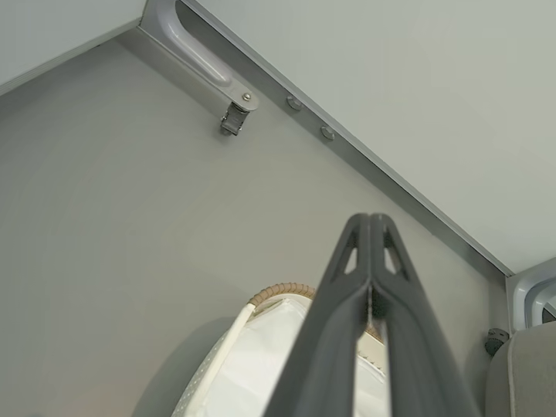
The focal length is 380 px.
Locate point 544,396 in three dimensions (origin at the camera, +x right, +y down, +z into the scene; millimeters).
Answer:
(412, 299, 515)

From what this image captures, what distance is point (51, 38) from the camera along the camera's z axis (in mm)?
474

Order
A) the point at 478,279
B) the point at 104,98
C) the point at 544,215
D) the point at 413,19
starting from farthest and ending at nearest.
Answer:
the point at 478,279
the point at 544,215
the point at 104,98
the point at 413,19

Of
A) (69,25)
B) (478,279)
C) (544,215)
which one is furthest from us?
(478,279)

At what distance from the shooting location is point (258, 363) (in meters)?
0.466

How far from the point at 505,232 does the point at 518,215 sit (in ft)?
0.193

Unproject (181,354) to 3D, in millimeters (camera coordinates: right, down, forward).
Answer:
(-115, 181, 497)

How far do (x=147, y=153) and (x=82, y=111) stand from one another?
0.101m

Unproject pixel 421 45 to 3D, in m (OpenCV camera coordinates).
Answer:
(0.232, -0.269, 0.581)

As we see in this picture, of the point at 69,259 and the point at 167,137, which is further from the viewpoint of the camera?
the point at 167,137

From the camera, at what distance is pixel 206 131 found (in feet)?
2.238

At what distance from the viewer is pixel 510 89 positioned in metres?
0.563

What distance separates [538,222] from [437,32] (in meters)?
0.455

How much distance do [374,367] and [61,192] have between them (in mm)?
457

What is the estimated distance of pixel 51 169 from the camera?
535mm

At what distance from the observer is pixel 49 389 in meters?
0.427

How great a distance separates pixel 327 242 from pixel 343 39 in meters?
0.358

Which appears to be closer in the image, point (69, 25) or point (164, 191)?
point (69, 25)

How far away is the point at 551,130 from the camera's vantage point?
576 mm

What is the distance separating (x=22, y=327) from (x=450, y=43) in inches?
26.48

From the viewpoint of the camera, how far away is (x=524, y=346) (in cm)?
60.3

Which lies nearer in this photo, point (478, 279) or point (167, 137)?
point (167, 137)

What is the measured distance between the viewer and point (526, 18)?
1.604 ft
